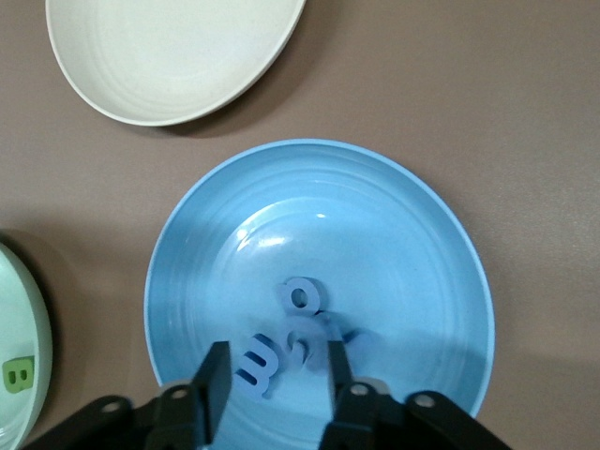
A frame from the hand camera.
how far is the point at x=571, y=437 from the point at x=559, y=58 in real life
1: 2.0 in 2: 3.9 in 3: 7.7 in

3

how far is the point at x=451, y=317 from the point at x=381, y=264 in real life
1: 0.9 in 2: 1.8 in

2

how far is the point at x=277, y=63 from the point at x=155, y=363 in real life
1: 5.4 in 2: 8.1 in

2

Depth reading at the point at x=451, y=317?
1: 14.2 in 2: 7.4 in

2

